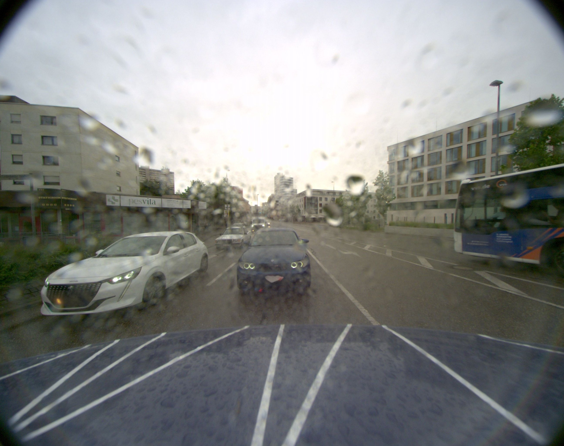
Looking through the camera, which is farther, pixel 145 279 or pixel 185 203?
pixel 185 203

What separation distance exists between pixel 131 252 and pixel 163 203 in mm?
14451

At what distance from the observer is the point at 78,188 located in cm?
2803

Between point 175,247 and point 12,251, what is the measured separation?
4068 millimetres

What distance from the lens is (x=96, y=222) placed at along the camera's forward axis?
15.7 meters

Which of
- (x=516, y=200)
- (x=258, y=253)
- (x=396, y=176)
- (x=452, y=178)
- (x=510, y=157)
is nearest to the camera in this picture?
(x=258, y=253)

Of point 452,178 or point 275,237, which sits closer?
point 275,237

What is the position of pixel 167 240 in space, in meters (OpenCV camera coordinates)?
(-2.99, 0.40, 5.10)

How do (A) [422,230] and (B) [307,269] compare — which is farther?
(A) [422,230]

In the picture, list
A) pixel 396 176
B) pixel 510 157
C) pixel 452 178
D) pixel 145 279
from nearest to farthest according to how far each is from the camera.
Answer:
pixel 145 279, pixel 510 157, pixel 452 178, pixel 396 176

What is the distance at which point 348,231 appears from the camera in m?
27.1

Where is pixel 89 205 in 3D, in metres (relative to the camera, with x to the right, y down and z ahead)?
(-13.92, -1.42, 14.26)

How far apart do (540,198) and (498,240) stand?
140 cm

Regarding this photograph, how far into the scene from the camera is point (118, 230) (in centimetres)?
1654

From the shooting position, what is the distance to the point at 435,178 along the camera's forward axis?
140 feet

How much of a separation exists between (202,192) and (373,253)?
3992 cm

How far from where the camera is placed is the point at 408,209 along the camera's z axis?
4762 centimetres

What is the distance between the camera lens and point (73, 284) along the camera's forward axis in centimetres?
331

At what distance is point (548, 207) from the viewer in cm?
495

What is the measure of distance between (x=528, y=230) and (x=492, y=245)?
3.10 feet

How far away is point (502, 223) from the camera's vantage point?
6.07m

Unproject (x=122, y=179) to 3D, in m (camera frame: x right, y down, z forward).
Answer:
(-30.16, -8.48, 37.27)

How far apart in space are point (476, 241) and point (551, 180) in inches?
89.4
